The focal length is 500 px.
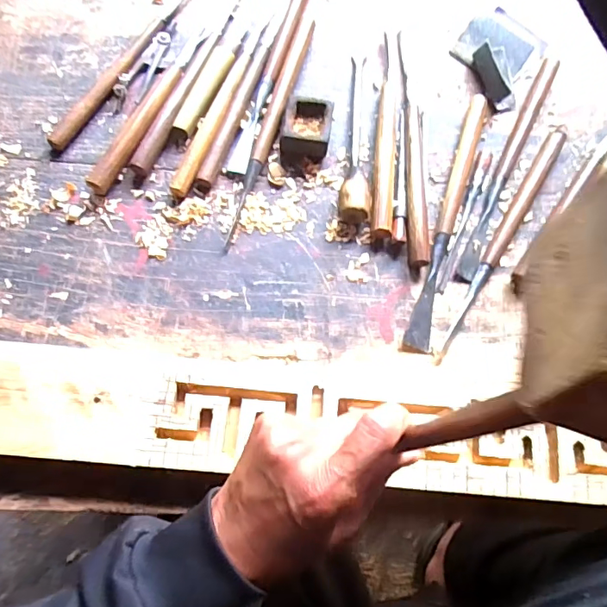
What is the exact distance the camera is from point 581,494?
0.372 meters

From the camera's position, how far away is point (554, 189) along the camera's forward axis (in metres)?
0.486

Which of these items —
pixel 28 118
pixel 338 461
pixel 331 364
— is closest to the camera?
pixel 338 461

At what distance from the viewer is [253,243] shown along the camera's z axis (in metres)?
0.449

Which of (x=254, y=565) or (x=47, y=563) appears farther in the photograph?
(x=47, y=563)

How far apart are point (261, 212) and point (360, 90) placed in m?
0.166

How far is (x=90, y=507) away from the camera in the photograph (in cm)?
37.7

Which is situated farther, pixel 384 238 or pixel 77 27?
pixel 77 27

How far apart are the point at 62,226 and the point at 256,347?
206 millimetres

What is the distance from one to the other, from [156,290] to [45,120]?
205mm

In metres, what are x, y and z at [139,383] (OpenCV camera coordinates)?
(-0.125, 0.061, 0.376)

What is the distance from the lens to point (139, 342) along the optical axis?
0.415m

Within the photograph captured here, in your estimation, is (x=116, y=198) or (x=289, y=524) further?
(x=116, y=198)

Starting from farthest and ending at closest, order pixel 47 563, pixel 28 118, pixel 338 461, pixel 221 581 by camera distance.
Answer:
pixel 47 563 → pixel 28 118 → pixel 221 581 → pixel 338 461

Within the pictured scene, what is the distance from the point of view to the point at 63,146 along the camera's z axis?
1.503 ft

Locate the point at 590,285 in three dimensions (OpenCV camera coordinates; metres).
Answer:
(0.081, -0.005, 0.139)

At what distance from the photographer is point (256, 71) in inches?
19.13

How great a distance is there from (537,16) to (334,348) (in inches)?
16.64

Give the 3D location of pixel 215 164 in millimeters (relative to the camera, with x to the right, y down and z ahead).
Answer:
(-81, -128, 456)

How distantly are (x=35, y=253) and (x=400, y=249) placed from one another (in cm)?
32.3

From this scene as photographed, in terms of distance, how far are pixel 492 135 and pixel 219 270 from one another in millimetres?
303

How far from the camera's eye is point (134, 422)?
0.366 m
